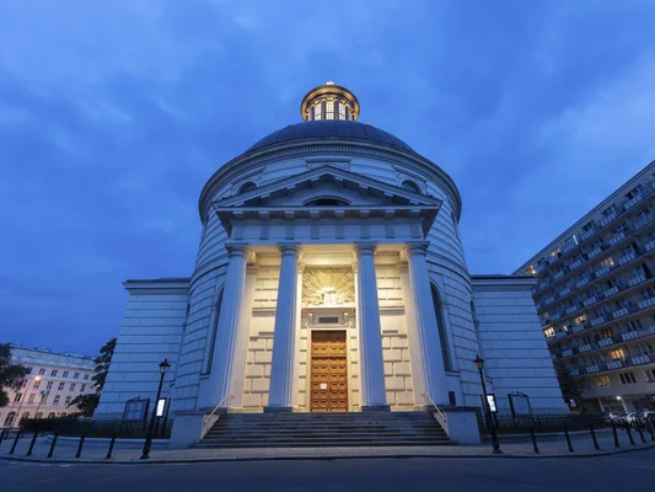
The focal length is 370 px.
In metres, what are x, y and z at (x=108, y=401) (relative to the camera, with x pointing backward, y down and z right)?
(-23.06, 9.67, -13.63)

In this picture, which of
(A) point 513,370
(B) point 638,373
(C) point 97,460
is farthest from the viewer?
(B) point 638,373

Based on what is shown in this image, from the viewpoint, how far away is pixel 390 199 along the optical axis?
19840mm

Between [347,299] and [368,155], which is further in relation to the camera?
[368,155]

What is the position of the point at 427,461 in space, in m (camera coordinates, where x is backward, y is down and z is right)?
(-9.55, 5.63, 2.60)

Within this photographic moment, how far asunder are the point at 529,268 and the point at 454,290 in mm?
43077

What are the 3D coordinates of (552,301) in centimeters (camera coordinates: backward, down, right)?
(-5168, 792, 3199)

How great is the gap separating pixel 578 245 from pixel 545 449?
144ft

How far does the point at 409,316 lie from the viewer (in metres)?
18.7

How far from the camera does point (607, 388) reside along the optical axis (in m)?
41.9

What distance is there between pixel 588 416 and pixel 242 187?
79.8 ft

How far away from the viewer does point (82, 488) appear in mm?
6609

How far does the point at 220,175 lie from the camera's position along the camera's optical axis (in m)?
27.9

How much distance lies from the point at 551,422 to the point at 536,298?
41424mm

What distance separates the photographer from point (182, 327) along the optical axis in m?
25.3

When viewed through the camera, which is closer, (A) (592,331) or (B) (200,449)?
(B) (200,449)

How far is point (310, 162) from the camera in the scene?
2553 centimetres

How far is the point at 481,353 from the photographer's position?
23793mm

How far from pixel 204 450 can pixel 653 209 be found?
4689cm

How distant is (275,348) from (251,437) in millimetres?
3581

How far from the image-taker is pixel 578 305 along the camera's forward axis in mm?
47359

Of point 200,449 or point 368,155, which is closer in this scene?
point 200,449

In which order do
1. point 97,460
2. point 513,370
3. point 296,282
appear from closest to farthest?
point 97,460
point 296,282
point 513,370
